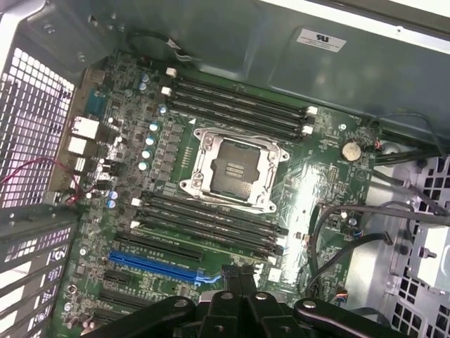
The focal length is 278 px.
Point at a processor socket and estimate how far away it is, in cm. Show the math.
Location: (231, 169)
Endpoints: (195, 161), (274, 178)
Size in the image = sqrt((274 - 195)**2 + (178 - 161)**2) = 81 px
True size ~ 8.4 cm
Distance from the camera = focal length * true size / size in the image = 278 * 8.4 / 81 = 28.8 cm
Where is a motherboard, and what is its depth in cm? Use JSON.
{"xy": [231, 204], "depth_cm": 29.0}
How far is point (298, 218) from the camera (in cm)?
29.3
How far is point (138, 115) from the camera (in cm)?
29.3
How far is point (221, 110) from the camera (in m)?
0.294
